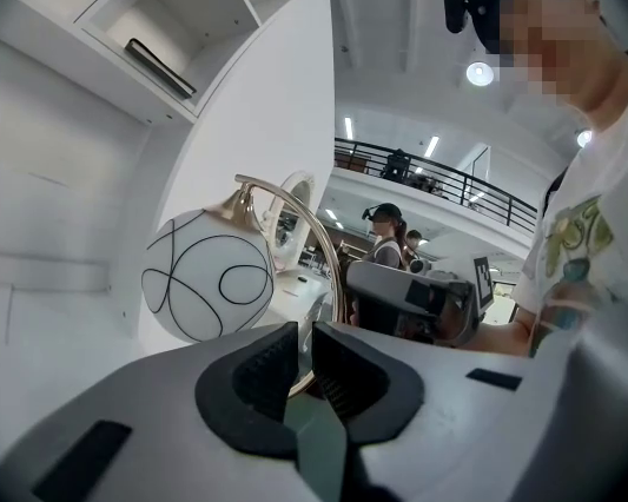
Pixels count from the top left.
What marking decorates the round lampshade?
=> Curving black lines
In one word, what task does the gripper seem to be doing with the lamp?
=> Grasping
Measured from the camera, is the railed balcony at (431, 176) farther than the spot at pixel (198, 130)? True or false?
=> True.
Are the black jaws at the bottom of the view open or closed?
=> Slightly open
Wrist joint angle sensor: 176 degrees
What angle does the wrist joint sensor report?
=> The wrist joint sensor reports 176 degrees.
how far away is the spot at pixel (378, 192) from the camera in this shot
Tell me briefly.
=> Close to 354 cm.
